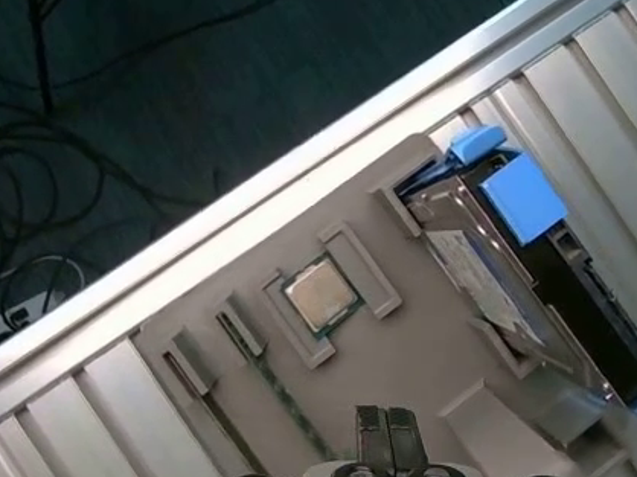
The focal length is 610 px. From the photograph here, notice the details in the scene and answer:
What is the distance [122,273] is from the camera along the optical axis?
35.9 cm

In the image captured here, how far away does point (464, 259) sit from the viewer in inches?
10.85

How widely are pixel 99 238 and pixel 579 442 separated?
1.018 metres

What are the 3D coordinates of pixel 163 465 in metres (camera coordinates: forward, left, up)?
(0.359, 0.089, -0.131)

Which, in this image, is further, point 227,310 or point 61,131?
point 61,131

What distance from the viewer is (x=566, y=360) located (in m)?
0.231

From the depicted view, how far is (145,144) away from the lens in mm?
1174

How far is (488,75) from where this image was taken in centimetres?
35.8

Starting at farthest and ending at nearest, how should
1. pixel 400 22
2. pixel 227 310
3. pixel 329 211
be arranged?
pixel 400 22, pixel 329 211, pixel 227 310

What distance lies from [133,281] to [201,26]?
931 mm

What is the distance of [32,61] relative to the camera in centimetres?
117.4

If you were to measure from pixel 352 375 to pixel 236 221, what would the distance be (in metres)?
0.112

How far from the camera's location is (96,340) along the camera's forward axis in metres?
0.361

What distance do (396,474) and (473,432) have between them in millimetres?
198

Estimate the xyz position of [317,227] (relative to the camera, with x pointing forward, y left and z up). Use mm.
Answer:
(352, 0, 7)

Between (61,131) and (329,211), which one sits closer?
(329,211)

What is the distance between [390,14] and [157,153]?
534 millimetres

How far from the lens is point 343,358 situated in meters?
0.351

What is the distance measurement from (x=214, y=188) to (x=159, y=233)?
0.137m

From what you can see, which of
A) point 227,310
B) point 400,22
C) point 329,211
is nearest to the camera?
point 227,310

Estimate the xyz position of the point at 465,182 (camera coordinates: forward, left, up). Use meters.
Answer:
(0.204, -0.050, 0.019)

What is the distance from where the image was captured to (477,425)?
12.07 inches
